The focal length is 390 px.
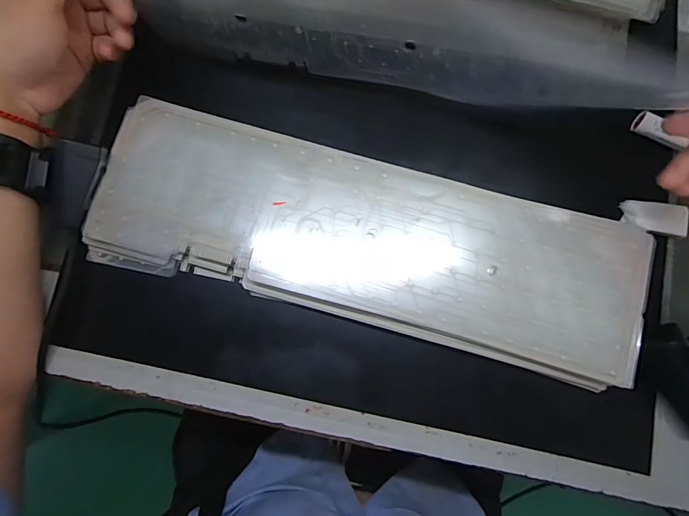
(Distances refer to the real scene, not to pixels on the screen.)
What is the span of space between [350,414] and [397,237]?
13.9 centimetres

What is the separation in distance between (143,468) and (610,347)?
1.950ft

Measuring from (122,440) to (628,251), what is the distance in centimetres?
62.2

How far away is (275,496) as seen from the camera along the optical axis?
0.431 meters

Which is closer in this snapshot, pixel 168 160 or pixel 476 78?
pixel 476 78

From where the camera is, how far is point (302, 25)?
0.917 ft

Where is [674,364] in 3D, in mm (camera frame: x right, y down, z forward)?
(233, 75, 279)

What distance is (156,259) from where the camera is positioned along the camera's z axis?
12.47 inches

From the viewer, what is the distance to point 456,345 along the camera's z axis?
0.292 metres

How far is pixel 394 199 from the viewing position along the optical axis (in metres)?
0.303

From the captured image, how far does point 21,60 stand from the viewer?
27.2cm

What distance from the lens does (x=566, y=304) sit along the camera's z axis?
0.288m

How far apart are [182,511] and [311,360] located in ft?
1.071

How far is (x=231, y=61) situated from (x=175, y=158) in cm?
9.9

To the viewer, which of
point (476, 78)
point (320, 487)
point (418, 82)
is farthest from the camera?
point (320, 487)

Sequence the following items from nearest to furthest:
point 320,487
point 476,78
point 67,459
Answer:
point 476,78
point 320,487
point 67,459

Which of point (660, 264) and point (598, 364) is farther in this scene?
point (660, 264)

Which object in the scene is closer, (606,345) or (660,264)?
(606,345)

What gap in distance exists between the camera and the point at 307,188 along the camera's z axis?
1.011 ft

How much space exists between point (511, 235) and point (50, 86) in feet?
1.206

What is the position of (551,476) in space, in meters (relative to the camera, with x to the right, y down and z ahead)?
(0.151, 0.159, 0.289)

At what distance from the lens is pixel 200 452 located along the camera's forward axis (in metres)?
0.497

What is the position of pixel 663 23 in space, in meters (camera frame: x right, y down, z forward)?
(0.280, -0.206, 0.345)
